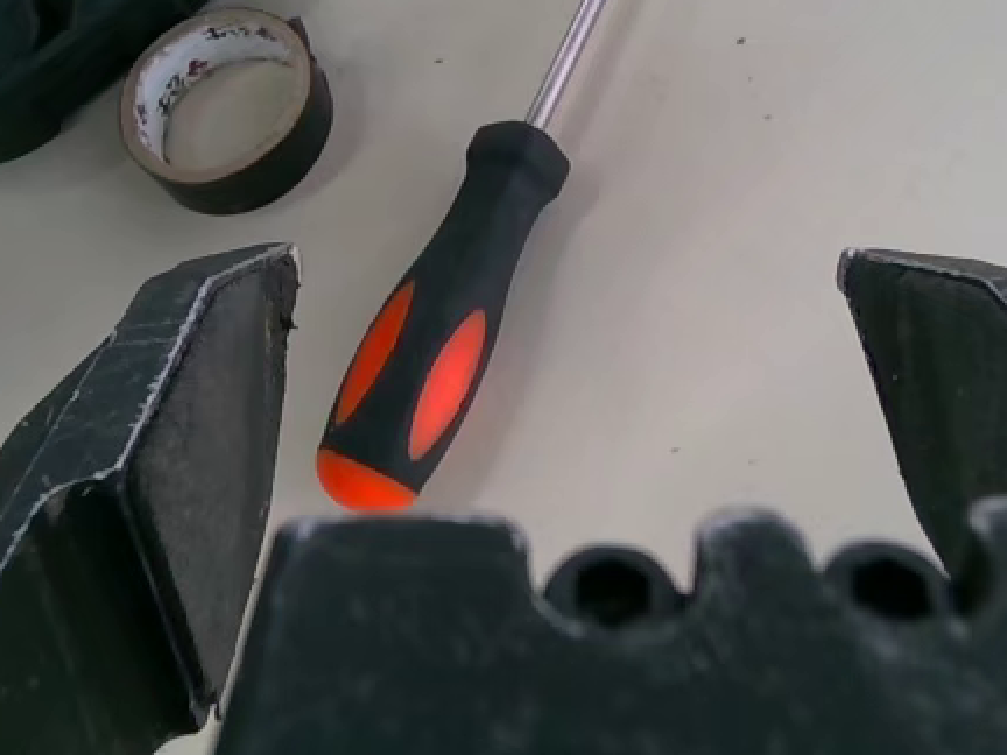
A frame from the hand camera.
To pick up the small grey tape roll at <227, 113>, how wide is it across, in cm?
5.0 centimetres.
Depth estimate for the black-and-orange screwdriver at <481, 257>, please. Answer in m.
0.201 metres.
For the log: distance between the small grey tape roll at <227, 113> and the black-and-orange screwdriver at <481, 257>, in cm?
8.3 centimetres.
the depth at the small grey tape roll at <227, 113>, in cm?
23.6 centimetres.
